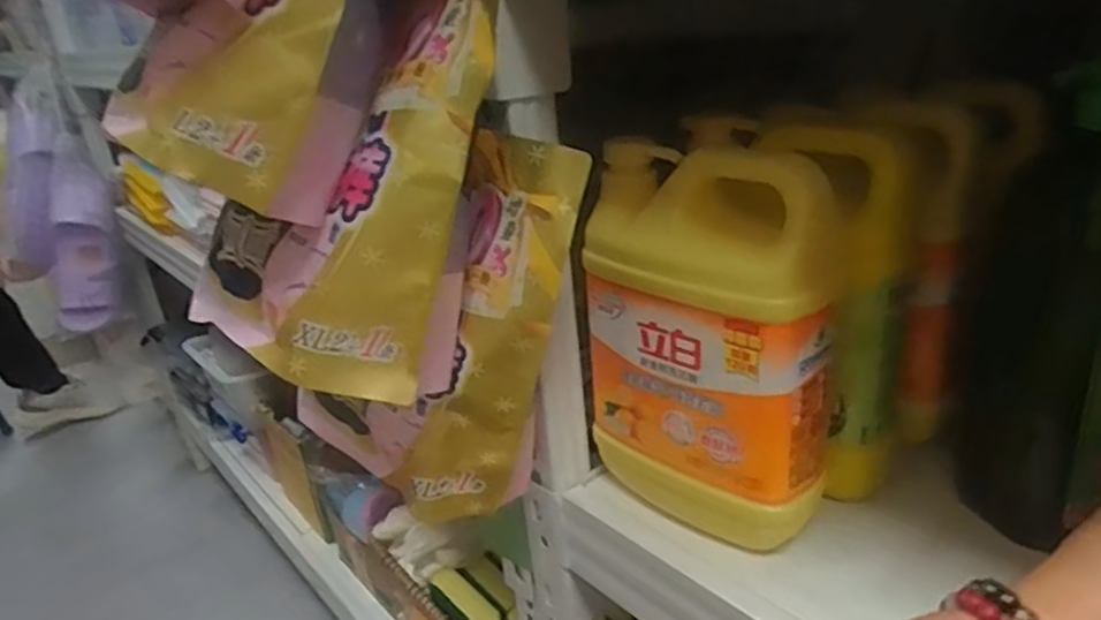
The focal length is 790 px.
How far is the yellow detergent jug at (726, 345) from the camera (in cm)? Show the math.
Opposite edges: (734, 147), (703, 532)
Physical size ≈ 22.2 cm
Size in pixels = √((734 - 703)² + (532 - 147)²) = 386 px
Depth = focal length · physical size / size in pixels = 790 · 22.2 / 386 = 45.4 cm
